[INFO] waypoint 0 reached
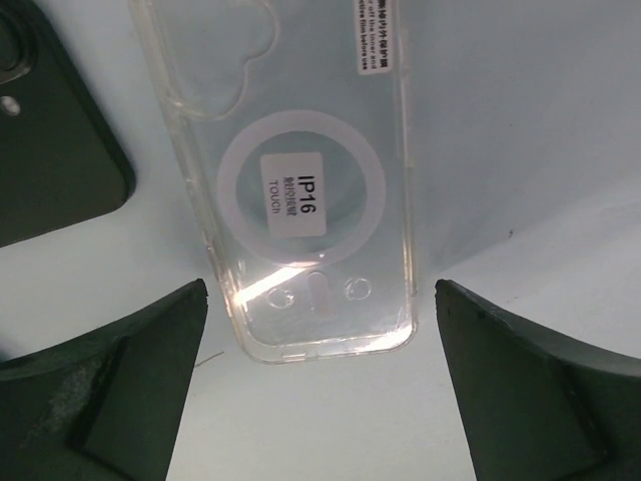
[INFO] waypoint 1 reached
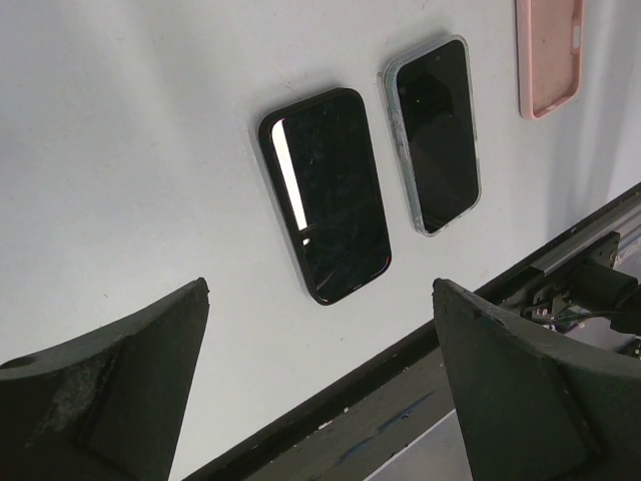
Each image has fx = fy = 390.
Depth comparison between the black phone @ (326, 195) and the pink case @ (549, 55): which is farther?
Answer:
the pink case
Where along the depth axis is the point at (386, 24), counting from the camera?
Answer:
262 mm
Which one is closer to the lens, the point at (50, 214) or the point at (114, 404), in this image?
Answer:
the point at (114, 404)
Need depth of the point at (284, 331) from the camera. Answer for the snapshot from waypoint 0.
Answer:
169 mm
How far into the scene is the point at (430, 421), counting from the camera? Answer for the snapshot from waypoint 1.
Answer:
471 mm
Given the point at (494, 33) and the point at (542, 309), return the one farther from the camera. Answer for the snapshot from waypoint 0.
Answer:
the point at (542, 309)
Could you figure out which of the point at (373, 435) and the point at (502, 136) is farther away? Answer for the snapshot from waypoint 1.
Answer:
the point at (373, 435)
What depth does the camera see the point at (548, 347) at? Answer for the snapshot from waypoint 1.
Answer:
82 mm
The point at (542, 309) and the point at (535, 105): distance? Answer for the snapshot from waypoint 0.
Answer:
85 mm
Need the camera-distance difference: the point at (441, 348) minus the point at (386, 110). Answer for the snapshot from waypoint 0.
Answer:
49 mm
